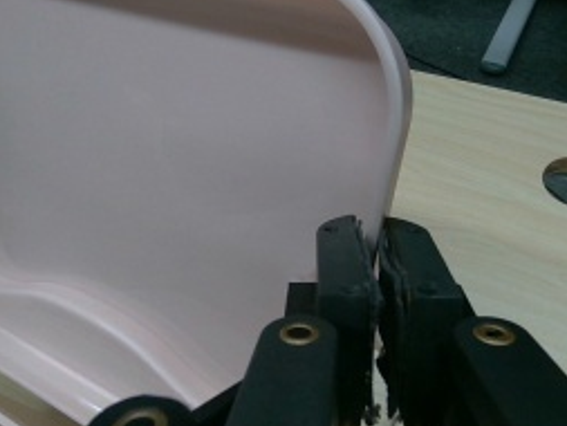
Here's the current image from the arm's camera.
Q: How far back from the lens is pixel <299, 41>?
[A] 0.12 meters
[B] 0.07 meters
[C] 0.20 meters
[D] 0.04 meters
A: A
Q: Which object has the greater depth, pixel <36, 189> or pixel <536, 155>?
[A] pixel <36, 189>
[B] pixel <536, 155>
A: B
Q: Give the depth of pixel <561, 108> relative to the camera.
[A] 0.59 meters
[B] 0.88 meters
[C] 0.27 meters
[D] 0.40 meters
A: D
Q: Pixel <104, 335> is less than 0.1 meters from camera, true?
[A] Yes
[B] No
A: B
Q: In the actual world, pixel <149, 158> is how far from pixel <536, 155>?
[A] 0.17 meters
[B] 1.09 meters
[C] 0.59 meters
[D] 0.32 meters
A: D
